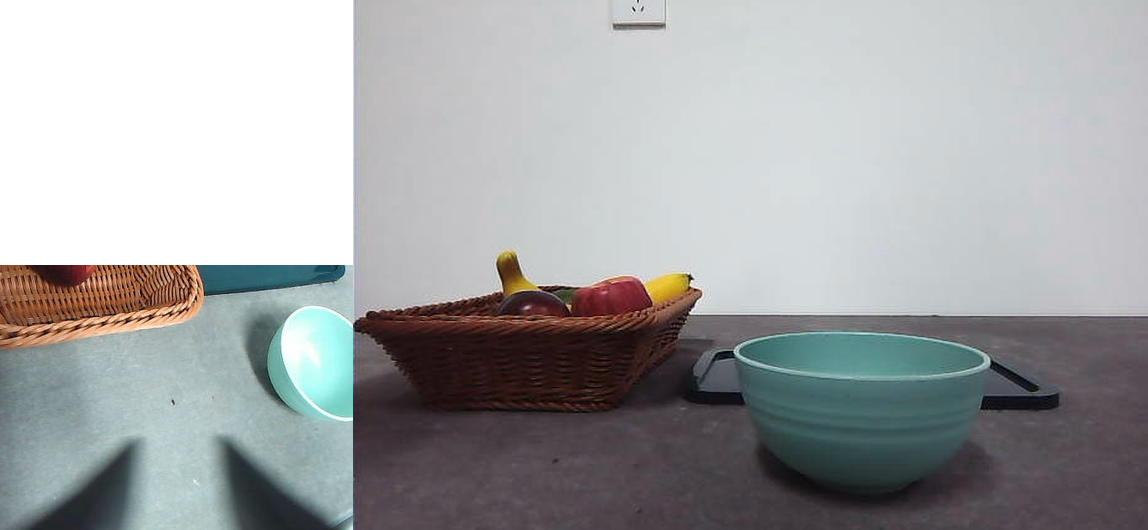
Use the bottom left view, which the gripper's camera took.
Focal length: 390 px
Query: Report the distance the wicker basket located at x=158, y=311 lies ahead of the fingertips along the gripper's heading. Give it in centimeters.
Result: about 20.0 cm
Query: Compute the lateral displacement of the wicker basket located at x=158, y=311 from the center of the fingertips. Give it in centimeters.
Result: 1.9 cm to the left
